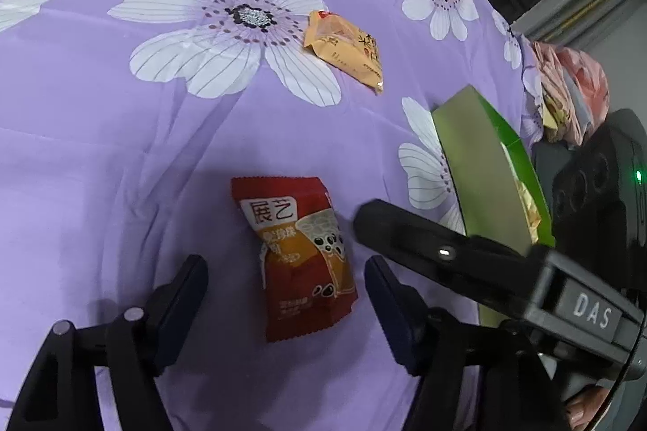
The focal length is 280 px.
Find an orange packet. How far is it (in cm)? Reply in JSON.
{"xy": [340, 43], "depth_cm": 22.3}
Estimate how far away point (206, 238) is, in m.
0.126
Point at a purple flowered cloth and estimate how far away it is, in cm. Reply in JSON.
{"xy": [134, 67], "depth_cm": 14.3}
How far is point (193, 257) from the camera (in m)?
0.103
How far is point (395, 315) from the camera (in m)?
0.078
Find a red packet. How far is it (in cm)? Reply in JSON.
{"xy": [308, 281], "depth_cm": 12.0}
